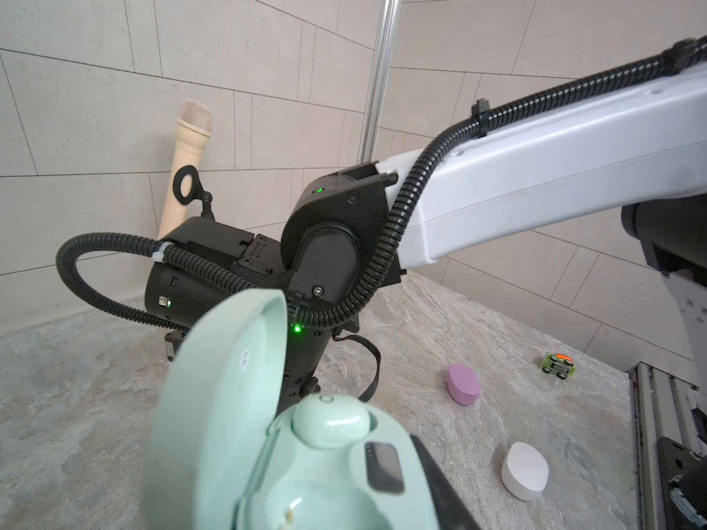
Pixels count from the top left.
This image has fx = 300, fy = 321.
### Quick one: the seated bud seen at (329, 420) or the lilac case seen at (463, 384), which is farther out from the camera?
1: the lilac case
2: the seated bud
1

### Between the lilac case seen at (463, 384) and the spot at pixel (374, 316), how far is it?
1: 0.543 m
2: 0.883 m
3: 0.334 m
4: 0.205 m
4

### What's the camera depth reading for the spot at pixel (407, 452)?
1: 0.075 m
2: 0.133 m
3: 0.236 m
1

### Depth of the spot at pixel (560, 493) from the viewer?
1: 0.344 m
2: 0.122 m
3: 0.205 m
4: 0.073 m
1

